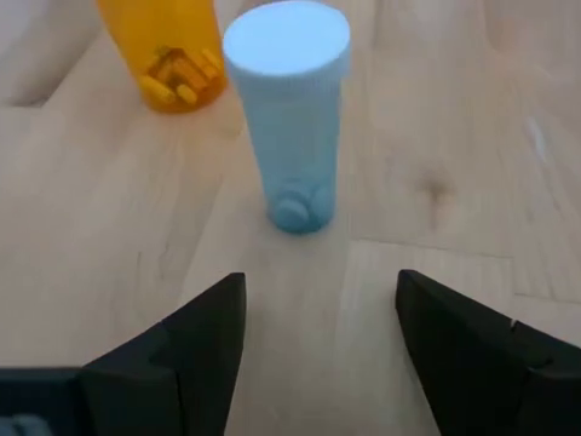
1. In the camera's view, shifting the gripper which way, left or right, would widen the sideways gap to the orange bottle located at (165, 32)? Format: JSON
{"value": "right"}
2. In a horizontally flipped copy of this photo, which side would the orange bottle located at (165, 32) be on compared with the pale blue bottle located at (286, 41), left or right? Format: JSON
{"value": "right"}
3. A rope from the camera is just long enough to reach the pale blue bottle located at (286, 41). Would it reach the orange bottle located at (165, 32) too? Format: JSON
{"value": "no"}
